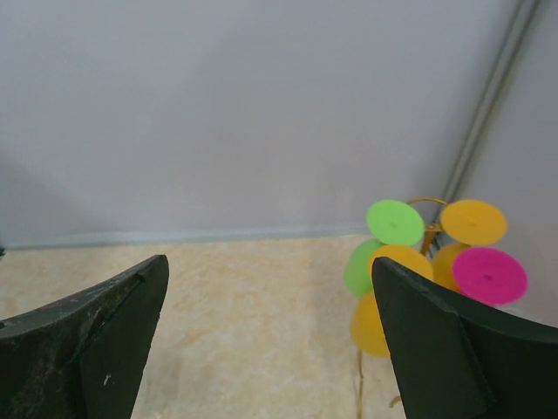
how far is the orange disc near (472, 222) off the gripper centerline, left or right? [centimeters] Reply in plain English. The arm's lateral step to align the jaws with the orange disc near (472, 222) is 25.3 cm to the right.
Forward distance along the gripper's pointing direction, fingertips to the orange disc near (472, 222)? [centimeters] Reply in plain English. To be level with the orange disc near (472, 222), the gripper must still advance 19.0 cm.
